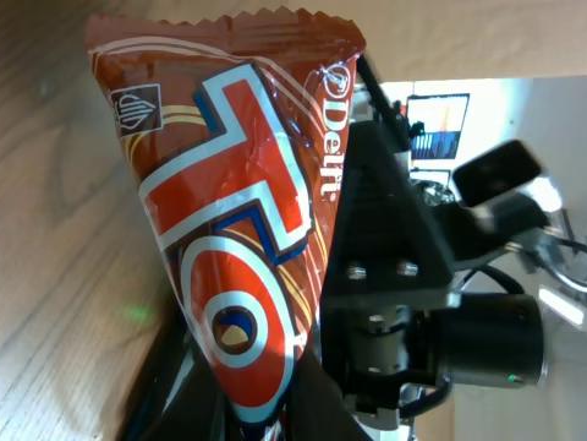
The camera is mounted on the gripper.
Q1. What distance is the spot at pixel column 515, row 97 from the camera at?
A1. about 3967 millimetres

Q2. Can you tell me which is farther away, the spot at pixel column 236, row 167 or the spot at pixel column 53, row 245?
A2. the spot at pixel column 53, row 245

Q3. Determine whether the spot at pixel column 152, row 64 or the spot at pixel column 416, row 80 is closer to the camera.
A3. the spot at pixel column 152, row 64

Q4. Estimate the true distance between the spot at pixel column 152, row 64 and the spot at pixel column 53, row 245.
A4. about 198 millimetres

Q5. How far into the scene is the spot at pixel column 514, row 145, counting from the camera?
A5. about 228 millimetres

Q6. What's the range from the camera to the spot at pixel column 18, row 42?
A6. about 201 millimetres

